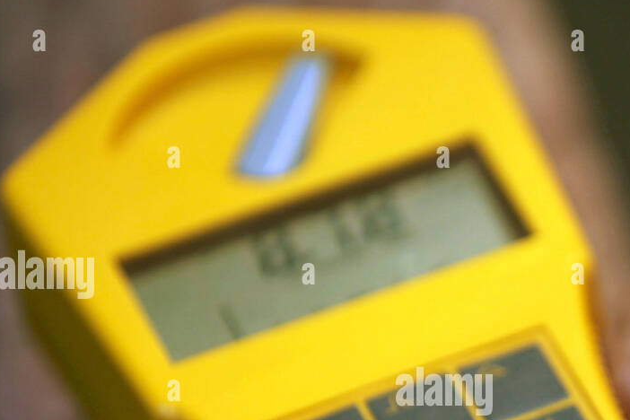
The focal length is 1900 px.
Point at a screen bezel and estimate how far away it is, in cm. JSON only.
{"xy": [314, 206], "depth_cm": 29.8}
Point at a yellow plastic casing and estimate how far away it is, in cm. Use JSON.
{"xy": [357, 353], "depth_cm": 27.7}
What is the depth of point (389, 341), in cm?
27.8
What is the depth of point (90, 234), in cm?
29.0
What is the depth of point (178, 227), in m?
0.293
